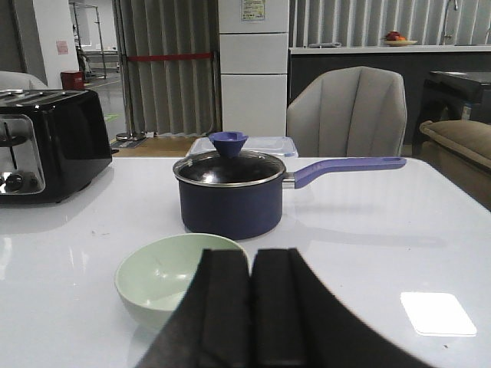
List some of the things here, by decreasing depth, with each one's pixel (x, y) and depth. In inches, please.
1. beige chair: [357, 111]; 60.6 in
2. black toaster: [53, 143]; 25.0 in
3. dark blue saucepan: [229, 192]; 20.4 in
4. light green bowl: [151, 282]; 17.5 in
5. white square: [442, 314]; 15.8 in

